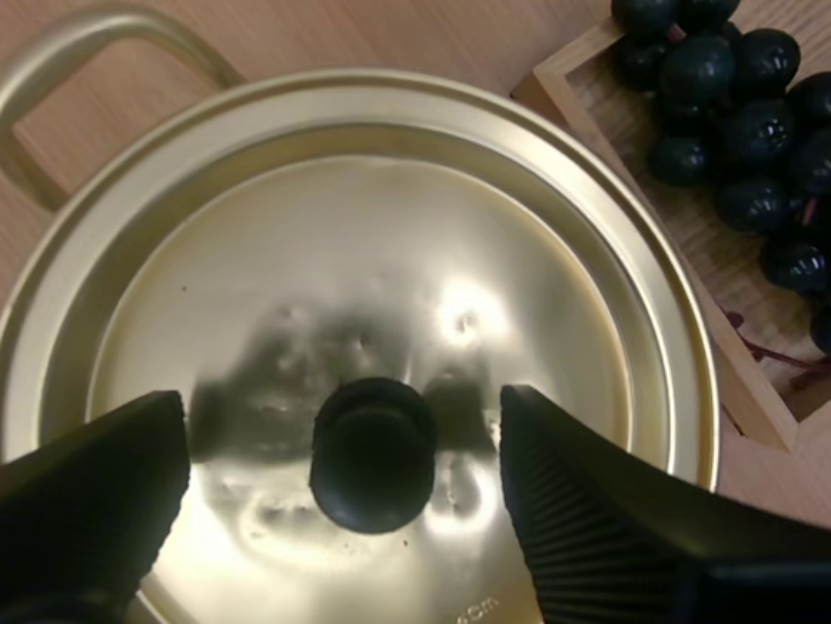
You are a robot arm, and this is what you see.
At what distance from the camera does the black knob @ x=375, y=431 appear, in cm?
10.3
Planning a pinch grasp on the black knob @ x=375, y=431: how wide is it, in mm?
23
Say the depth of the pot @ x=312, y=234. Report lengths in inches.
5.2
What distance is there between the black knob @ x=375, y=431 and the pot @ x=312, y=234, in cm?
5.1
